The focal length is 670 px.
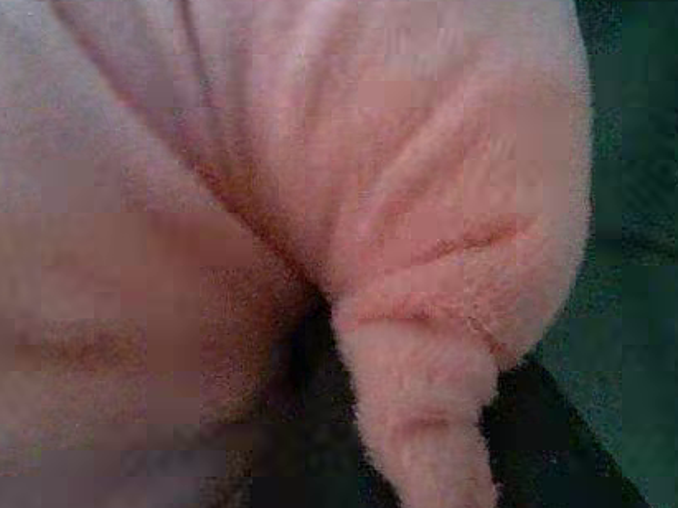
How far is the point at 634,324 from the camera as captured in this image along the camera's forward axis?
0.47m

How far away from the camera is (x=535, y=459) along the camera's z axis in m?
0.06

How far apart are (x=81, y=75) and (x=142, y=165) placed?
1.2 cm

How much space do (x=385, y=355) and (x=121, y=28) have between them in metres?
0.05

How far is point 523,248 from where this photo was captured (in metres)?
0.06

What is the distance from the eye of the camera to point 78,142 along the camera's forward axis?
7.3 cm

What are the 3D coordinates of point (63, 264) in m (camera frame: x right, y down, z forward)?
(-0.029, 0.001, 0.070)

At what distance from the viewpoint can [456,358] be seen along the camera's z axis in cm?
6.1

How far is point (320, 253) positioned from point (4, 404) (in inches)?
1.43

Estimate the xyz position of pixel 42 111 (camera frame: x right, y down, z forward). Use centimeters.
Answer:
(-3.2, -1.5, 7.2)

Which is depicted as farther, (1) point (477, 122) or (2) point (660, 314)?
(2) point (660, 314)

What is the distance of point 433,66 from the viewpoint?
6.9cm

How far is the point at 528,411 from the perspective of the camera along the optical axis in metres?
0.06

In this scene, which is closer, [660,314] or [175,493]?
[175,493]

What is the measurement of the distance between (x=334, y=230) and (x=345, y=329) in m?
0.01

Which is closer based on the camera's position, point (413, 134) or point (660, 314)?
point (413, 134)

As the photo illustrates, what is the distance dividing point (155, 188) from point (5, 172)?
1.5 cm

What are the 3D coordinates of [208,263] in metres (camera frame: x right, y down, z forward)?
(-0.015, 0.001, 0.080)

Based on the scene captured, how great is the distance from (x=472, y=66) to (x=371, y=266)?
23 mm

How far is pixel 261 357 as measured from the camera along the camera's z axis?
0.09 meters

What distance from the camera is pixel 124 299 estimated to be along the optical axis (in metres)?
0.07
